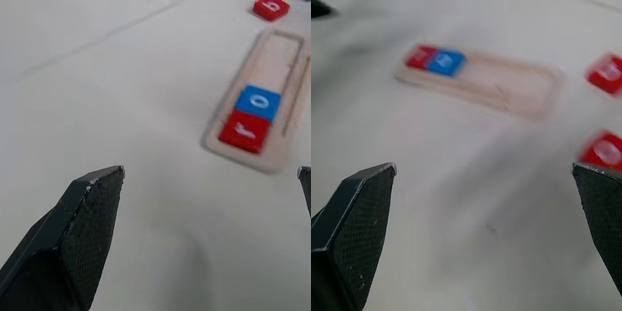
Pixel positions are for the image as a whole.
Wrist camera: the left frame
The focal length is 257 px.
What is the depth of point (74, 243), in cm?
6.1
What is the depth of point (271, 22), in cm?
26.6
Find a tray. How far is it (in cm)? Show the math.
Position in the image: (286, 77)
Edge pixels: (231, 84), (300, 111)
Span in pixels = √((300 - 231)² + (111 - 84)²) = 74 px
True span ≈ 6.0 cm
Distance = focal length × true span / span in pixels = 257 × 6.0 / 74 = 20.8 cm
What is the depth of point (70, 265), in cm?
6.0
